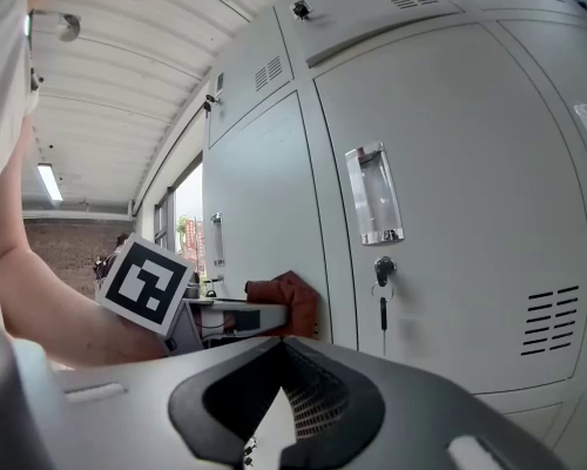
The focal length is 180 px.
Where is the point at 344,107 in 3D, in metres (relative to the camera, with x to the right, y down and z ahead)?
(0.066, -0.162, 0.199)

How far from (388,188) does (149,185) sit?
3703mm

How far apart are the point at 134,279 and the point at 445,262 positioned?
0.265m

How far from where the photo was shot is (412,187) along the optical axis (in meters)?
0.157

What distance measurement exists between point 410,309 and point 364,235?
8.8 cm

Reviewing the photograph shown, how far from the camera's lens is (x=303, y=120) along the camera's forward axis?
0.234 m

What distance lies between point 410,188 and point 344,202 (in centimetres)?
7.0

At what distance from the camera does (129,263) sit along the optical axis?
107 millimetres

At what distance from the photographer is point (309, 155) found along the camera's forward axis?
22.7 cm

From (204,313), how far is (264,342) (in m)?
0.080

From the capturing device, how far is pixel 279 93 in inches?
10.38

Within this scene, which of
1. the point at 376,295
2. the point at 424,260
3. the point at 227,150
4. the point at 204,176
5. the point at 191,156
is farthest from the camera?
the point at 191,156

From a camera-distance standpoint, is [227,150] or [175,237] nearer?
[227,150]

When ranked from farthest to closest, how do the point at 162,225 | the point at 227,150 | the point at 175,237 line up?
1. the point at 162,225
2. the point at 175,237
3. the point at 227,150

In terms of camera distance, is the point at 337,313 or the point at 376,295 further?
the point at 337,313

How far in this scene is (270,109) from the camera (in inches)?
10.80

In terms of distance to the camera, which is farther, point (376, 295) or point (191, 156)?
point (191, 156)

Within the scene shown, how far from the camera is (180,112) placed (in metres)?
1.553

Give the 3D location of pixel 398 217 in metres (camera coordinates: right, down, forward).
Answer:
(0.103, -0.018, 0.163)

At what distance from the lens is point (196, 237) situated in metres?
2.319

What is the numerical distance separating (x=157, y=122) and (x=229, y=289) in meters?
2.469

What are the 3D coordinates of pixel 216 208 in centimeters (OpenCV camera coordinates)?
(-16.0, -5.7, 35.1)

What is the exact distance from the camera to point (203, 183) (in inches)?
15.54
